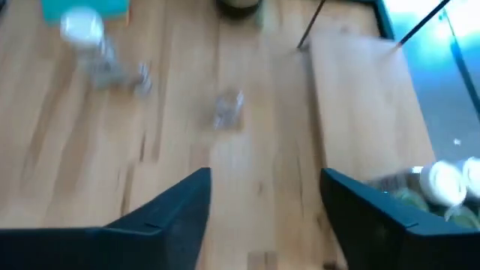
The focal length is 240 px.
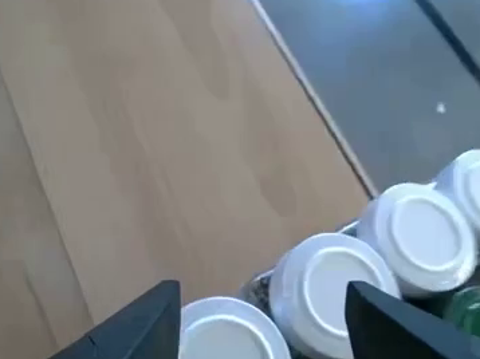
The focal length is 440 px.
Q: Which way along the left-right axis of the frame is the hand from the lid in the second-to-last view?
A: right
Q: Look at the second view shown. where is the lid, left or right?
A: right
